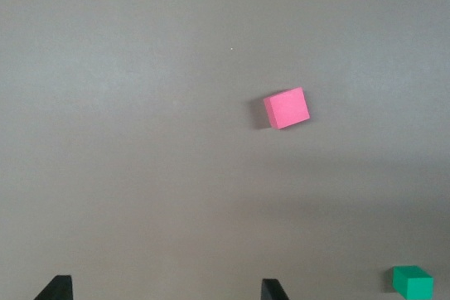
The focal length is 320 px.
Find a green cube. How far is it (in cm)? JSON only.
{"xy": [412, 281], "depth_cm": 64.2}
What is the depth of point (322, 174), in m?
0.656
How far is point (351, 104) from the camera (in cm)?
62.5
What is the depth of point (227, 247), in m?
0.699
